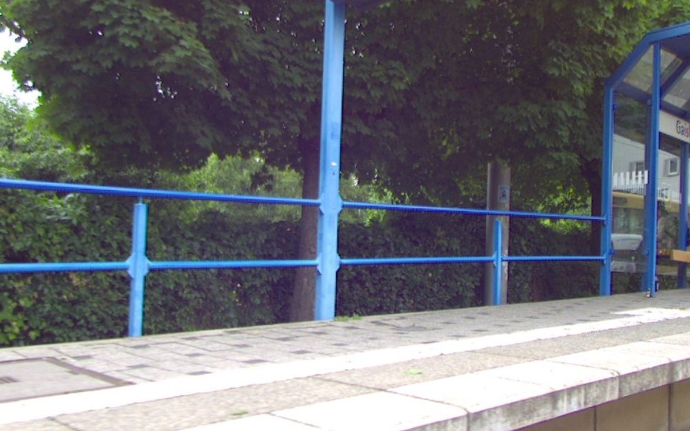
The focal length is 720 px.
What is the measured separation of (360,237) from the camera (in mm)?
10296

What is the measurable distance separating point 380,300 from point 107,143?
15.3 feet

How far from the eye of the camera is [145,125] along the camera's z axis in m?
8.10

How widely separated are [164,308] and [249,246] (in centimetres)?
132

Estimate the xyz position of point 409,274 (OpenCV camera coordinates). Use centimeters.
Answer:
(92, 84, 1067)

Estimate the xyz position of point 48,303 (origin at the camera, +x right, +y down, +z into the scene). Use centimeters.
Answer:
(-289, 83, 670)

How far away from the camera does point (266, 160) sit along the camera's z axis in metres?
10.1

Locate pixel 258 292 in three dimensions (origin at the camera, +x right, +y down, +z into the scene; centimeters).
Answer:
(-113, 96, 913)

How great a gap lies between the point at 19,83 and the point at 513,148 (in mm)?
6990

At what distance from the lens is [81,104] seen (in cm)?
646

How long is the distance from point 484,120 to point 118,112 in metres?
4.52

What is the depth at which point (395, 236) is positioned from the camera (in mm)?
10805

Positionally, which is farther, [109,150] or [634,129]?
[634,129]

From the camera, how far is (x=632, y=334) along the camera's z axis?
181 inches

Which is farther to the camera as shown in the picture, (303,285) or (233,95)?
(303,285)

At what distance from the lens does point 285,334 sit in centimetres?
444

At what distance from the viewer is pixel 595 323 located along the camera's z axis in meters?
5.30

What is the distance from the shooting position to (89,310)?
6.91 m

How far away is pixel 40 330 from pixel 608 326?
513 centimetres

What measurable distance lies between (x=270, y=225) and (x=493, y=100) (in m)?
3.17

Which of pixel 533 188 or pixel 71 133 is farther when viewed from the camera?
pixel 533 188

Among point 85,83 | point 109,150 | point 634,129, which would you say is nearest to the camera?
point 85,83

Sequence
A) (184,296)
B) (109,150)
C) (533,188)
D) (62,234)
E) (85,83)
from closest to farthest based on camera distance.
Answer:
(85,83)
(62,234)
(109,150)
(184,296)
(533,188)
